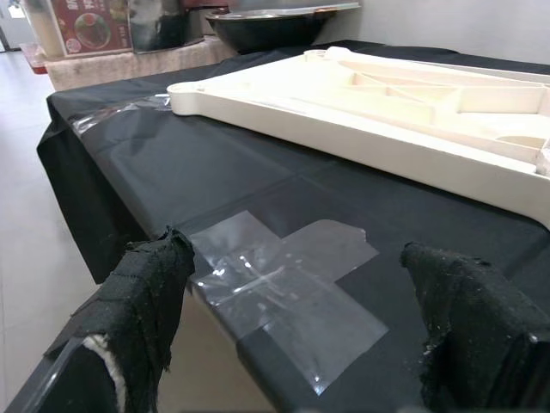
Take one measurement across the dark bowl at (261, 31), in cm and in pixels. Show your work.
True size ≈ 26.4 cm
Edge pixels: (216, 33), (320, 29)
Size in pixels = sqrt((320 - 216)^2 + (33 - 29)^2) = 104 px
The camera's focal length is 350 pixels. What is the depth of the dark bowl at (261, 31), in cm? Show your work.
Distance from the camera = focal length * true size / size in pixels = 350 * 26.4 / 104 = 88.8 cm
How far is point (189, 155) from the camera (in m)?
0.38
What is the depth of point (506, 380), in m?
0.06
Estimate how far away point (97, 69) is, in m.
0.91
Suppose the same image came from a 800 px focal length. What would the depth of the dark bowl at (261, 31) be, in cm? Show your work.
Distance from the camera = focal length * true size / size in pixels = 800 * 26.4 / 104 = 203.1 cm
